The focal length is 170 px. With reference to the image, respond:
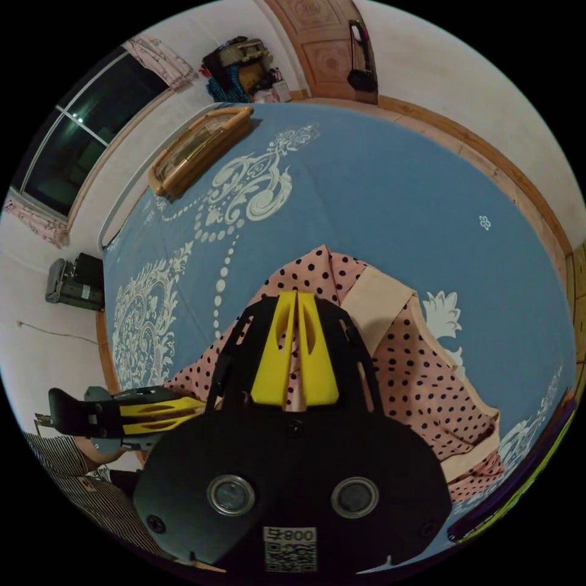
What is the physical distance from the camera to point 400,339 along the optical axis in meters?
0.106

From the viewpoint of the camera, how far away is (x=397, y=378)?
0.333 feet

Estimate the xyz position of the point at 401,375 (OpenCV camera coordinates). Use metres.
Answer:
(0.077, 0.054, 0.101)

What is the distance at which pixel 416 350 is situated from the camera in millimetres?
103

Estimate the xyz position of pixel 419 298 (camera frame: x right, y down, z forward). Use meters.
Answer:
(0.096, 0.000, 0.110)

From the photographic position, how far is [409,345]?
104 millimetres

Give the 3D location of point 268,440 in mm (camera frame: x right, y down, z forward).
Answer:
(-8, 44, 42)

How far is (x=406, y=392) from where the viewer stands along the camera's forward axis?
0.096 meters

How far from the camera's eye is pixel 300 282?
13.0 centimetres

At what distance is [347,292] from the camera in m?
0.121

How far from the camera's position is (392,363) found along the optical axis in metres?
0.106

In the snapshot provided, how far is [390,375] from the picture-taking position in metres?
0.104
